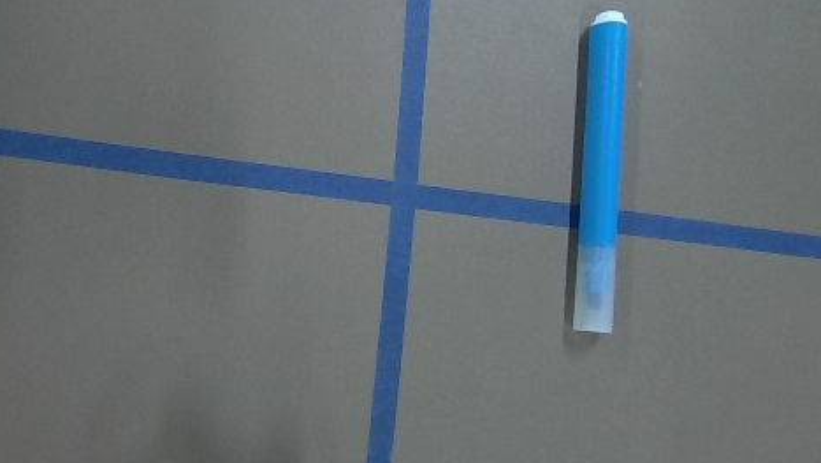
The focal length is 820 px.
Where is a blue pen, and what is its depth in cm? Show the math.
Pixel: (595, 298)
Edge pixels: (592, 331), (610, 12)
Size in the image = √((610 − 592)² + (331 − 12)²) = 320 px
True size ≈ 13.2 cm
Distance from the camera = focal length × true size ÷ size in the image = 820 × 13.2 ÷ 320 = 33.8 cm
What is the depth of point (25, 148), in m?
0.307
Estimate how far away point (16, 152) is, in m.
0.307
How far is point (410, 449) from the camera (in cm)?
31.9
